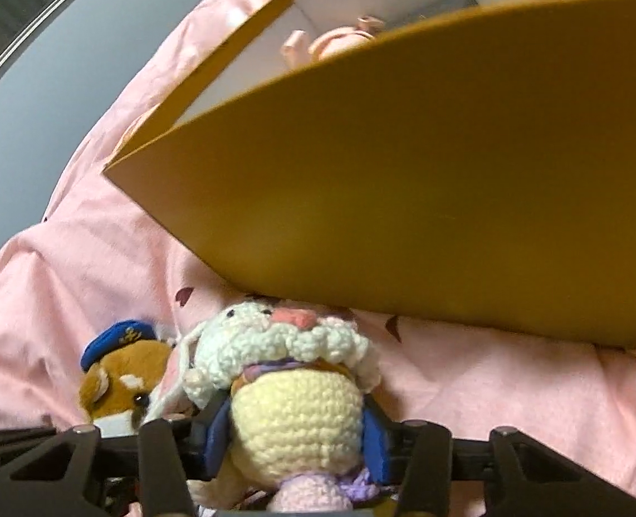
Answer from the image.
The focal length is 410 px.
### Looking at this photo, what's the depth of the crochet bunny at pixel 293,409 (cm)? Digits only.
10.6

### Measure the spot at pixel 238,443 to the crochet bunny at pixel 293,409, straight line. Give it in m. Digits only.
0.020

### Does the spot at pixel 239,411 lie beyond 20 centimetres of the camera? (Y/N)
N

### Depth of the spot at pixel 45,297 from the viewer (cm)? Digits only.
24.9

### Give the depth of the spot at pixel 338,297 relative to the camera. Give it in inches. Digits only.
7.5

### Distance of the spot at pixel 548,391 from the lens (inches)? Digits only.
4.6

